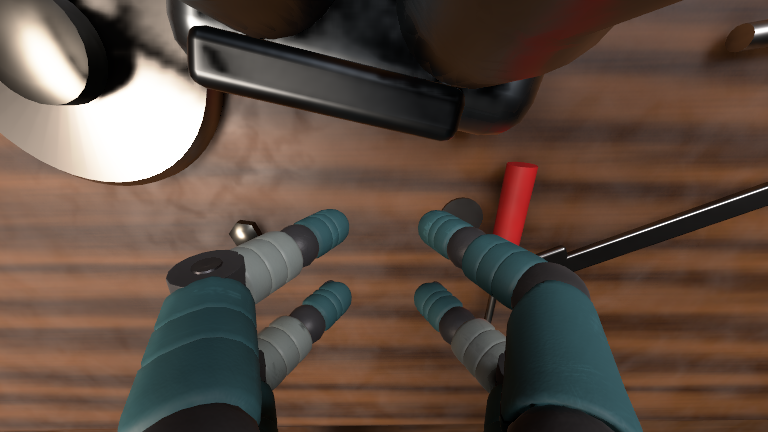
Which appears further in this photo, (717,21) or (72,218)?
(72,218)

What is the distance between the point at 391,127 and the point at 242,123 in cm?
18.5

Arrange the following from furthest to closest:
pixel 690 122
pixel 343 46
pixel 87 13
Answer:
pixel 690 122 → pixel 87 13 → pixel 343 46

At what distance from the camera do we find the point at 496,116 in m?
0.16

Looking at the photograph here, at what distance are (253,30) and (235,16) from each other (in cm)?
2.2

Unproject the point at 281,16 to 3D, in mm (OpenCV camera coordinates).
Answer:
(-44, -85, 118)

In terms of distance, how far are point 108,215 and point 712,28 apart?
1.708ft

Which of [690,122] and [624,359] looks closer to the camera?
[690,122]

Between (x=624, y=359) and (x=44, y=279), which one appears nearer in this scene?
(x=44, y=279)

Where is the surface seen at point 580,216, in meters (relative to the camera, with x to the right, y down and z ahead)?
(0.185, 0.000, 0.259)

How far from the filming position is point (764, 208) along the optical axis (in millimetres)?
257

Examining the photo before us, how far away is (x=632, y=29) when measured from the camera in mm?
203

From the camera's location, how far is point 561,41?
3.29 inches

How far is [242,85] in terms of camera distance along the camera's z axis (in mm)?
87

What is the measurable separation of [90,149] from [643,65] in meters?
0.44

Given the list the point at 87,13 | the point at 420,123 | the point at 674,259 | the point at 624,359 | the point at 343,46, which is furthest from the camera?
the point at 624,359

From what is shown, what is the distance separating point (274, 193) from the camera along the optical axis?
0.25 metres

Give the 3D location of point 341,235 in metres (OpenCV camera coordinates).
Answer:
(-0.017, 0.008, 0.110)

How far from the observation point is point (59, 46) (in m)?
0.17

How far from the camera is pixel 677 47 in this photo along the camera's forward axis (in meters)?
0.21

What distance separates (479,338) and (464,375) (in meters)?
0.29

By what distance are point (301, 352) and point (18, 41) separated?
0.26 meters

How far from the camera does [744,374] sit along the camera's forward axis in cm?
33.9
